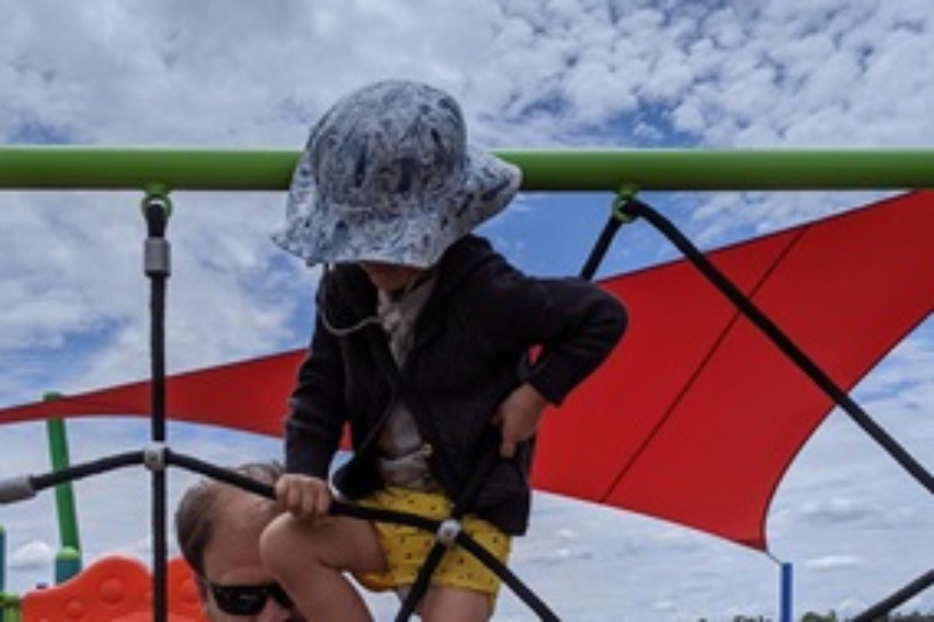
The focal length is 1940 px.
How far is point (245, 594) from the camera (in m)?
2.36
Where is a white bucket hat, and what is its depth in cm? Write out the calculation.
Location: (393, 179)
Opposite edges: (274, 235), (511, 166)
Apparent size = sqrt((511 - 274)**2 + (235 - 166)**2) = 247 px
Physical size ~ 26.5 cm
Depth = focal length * physical size / apparent size = 1940 * 26.5 / 247 = 208.1 cm
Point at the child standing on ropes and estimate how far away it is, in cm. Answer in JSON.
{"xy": [416, 416], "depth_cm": 216.2}
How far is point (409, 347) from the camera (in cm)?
215.9
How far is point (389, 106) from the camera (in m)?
2.10
